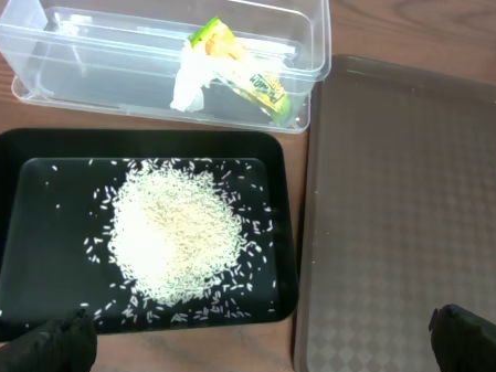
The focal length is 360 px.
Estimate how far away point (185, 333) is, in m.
0.32
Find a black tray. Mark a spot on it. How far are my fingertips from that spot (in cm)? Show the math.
Where the fingertips would meet: at (257, 326), depth ≈ 9.5 cm
Black tray: at (29, 275), depth ≈ 31.5 cm
Forward = object depth - fingertip depth = 31.5 - 9.5 = 22.0 cm
Right of the fingertips ≈ -20.5 cm
Down from the fingertips ≈ 3.4 cm
Total distance = √(forward² + right² + down²) = √(22.0² + (-20.5)² + 3.4²) = 30.3 cm
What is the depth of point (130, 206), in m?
0.35
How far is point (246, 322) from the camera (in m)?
0.32
